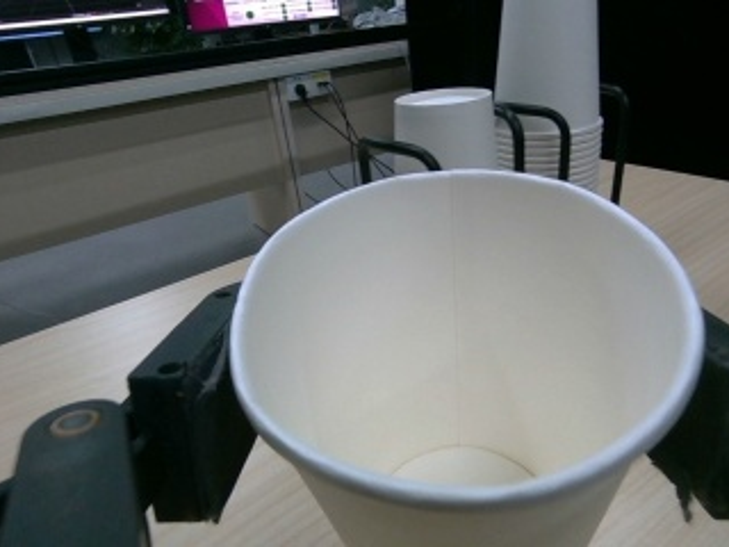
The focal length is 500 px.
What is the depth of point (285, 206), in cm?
187.0
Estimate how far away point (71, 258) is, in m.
2.076
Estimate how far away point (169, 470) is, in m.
0.069
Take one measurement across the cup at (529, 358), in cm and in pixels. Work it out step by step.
Physical size ≈ 6.0 cm
Endpoints: (231, 358), (700, 358)
Size in the image = 700 − 231 = 469 px
